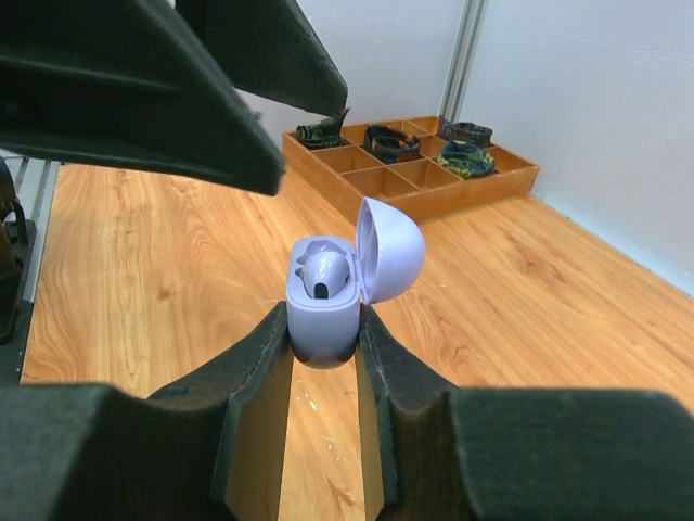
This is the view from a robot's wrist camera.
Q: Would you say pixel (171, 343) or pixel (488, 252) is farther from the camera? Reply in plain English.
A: Pixel (488, 252) is the farther one.
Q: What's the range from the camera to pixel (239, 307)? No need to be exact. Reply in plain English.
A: The camera is 425 mm from pixel (239, 307).
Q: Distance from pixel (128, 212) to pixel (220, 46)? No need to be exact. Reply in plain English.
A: It's about 442 mm.
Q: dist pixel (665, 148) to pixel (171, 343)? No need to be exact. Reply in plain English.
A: Somewhere around 634 mm.
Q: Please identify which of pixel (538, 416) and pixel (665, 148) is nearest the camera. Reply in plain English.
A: Pixel (538, 416) is nearer the lens.
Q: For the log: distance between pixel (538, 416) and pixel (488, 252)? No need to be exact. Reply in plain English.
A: I'd say 551 mm.
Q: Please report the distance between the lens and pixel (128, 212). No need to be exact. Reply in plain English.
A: Approximately 546 mm.
